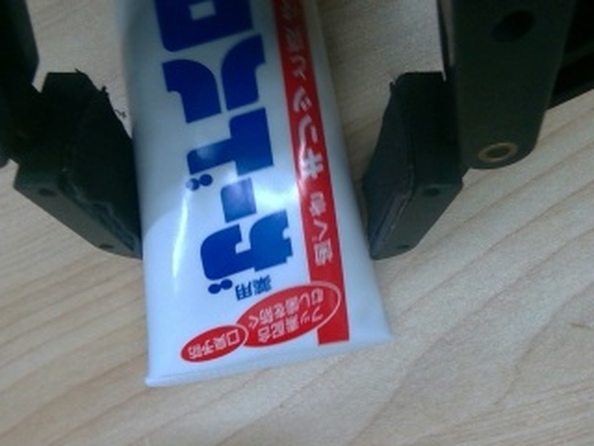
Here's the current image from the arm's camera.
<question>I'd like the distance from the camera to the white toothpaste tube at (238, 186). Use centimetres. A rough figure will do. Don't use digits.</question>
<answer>Eight centimetres</answer>
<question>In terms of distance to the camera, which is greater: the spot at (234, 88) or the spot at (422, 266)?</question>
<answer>The spot at (422, 266)</answer>
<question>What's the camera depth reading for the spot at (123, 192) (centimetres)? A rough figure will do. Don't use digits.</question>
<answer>Eight centimetres</answer>
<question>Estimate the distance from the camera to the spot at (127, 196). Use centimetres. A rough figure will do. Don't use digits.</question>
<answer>Eight centimetres</answer>
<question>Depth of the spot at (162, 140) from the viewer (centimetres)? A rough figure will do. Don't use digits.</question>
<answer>Eight centimetres</answer>
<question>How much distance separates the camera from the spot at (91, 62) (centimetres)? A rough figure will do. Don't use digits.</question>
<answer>Eleven centimetres</answer>
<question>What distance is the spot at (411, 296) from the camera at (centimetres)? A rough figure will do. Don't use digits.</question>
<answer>Eleven centimetres</answer>
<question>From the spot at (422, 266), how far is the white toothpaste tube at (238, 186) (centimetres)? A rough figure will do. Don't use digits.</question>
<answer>Six centimetres</answer>
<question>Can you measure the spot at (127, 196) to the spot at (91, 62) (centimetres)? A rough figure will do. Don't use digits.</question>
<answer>Five centimetres</answer>
